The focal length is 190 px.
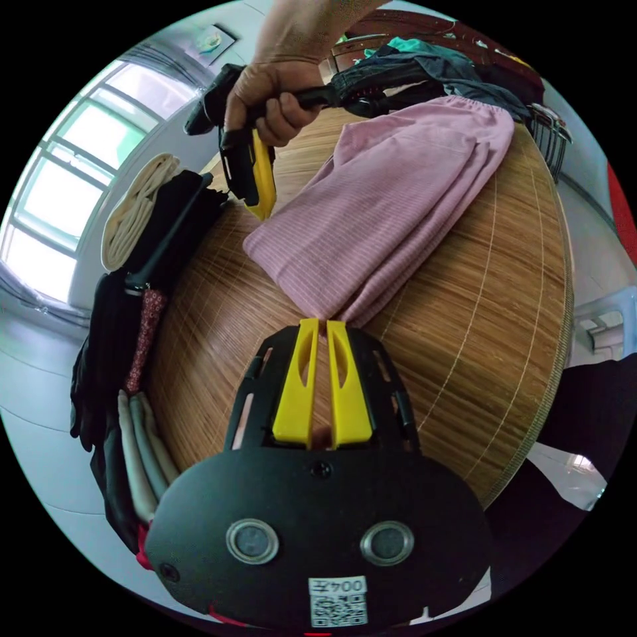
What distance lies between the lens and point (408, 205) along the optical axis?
7.86 inches

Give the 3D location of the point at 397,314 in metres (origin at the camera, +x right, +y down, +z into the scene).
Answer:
(0.088, -0.013, 0.208)

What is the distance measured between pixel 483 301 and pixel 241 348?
36.3 cm

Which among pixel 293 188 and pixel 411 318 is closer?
pixel 411 318

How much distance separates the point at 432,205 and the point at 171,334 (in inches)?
27.20

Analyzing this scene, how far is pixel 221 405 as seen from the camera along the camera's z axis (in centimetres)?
30.5

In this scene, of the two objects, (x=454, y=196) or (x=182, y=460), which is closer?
(x=454, y=196)

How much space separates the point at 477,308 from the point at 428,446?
160 millimetres

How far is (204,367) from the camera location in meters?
0.350

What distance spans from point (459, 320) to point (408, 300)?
0.210 feet

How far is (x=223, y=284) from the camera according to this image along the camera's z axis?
0.383 m

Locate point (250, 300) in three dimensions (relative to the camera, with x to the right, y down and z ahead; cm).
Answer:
(-13.0, -4.5, 32.7)

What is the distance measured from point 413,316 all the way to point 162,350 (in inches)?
27.61

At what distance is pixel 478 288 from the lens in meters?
0.170

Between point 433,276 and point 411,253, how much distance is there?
41mm

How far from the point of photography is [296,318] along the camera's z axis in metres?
0.270

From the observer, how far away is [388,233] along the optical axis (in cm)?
20.1

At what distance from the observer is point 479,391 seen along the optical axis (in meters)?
0.147

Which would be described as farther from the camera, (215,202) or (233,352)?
(215,202)

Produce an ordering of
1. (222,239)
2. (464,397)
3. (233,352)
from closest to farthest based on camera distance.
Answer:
1. (464,397)
2. (233,352)
3. (222,239)

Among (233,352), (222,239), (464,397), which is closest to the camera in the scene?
(464,397)

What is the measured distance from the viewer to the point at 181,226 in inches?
17.06

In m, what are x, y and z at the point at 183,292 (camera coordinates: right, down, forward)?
(-0.430, -0.102, 0.485)
